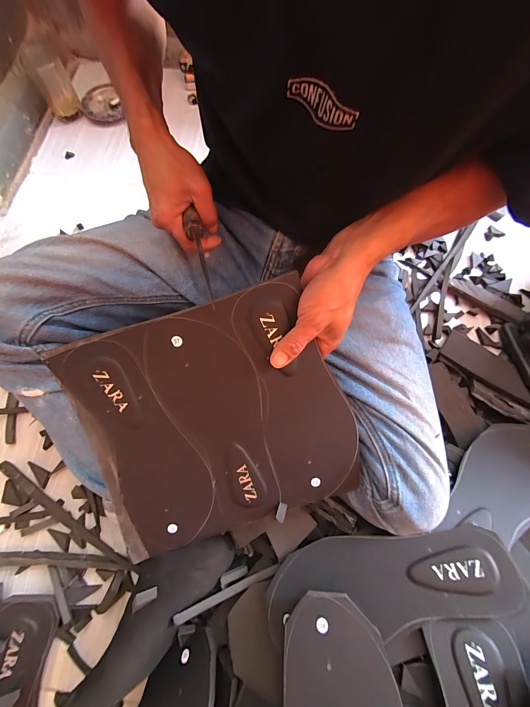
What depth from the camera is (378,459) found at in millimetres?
307

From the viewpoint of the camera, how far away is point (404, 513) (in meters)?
0.29

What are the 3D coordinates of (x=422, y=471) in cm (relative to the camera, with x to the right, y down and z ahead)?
(16.8, 12.6, 29.7)

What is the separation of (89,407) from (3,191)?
581 mm

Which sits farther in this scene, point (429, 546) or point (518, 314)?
point (518, 314)

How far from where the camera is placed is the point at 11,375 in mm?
315

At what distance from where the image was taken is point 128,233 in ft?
1.18

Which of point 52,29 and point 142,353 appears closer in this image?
point 142,353

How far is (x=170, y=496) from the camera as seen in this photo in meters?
0.31

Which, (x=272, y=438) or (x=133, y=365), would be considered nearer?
(x=133, y=365)

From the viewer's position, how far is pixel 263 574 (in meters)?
0.34

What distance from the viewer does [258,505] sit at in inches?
12.59

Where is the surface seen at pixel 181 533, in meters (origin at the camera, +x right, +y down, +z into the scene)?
(-0.096, 0.207, 0.319)

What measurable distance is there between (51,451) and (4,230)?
0.43 m

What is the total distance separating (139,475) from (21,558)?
0.764 ft

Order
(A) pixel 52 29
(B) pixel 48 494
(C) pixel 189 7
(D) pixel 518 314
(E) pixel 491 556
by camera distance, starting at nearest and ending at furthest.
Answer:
1. (C) pixel 189 7
2. (E) pixel 491 556
3. (B) pixel 48 494
4. (D) pixel 518 314
5. (A) pixel 52 29

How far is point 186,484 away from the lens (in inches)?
12.24

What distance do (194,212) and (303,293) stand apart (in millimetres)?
153

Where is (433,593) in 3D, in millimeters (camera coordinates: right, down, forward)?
(168, 241, 278)

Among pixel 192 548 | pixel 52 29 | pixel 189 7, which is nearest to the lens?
pixel 189 7

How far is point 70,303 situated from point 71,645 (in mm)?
425

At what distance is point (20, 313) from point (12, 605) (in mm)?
359

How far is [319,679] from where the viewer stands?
254mm
